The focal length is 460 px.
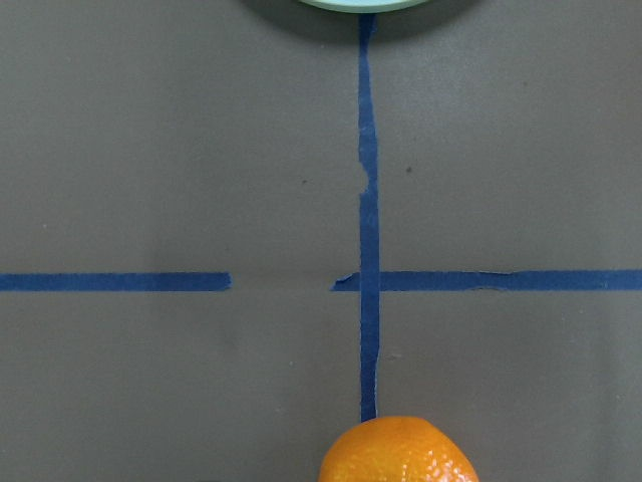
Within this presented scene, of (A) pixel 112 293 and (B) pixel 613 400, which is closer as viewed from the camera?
(B) pixel 613 400

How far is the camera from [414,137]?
9.56 inches

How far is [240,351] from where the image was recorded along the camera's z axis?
241mm

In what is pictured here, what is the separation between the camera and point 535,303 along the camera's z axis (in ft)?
0.753

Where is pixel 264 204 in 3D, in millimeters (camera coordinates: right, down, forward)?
(-31, -19, 247)

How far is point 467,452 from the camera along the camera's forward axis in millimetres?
226

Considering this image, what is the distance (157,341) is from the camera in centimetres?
24.6

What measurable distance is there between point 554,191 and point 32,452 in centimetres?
30.5

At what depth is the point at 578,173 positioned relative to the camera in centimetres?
23.4

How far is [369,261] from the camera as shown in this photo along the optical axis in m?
0.239

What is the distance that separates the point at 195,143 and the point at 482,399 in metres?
0.200

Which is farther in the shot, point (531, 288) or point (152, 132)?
point (152, 132)

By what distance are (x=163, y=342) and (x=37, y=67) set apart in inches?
6.89

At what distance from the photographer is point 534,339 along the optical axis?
228 mm

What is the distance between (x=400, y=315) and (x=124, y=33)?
0.220 m

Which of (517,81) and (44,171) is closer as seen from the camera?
(517,81)

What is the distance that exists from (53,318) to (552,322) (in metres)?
0.261

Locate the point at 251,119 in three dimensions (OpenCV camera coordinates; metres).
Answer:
(-0.039, -0.065, 0.252)

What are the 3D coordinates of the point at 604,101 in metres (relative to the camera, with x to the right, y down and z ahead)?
(0.144, -0.070, 0.236)

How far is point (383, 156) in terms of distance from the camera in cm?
24.4

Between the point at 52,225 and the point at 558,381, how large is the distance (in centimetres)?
27.7
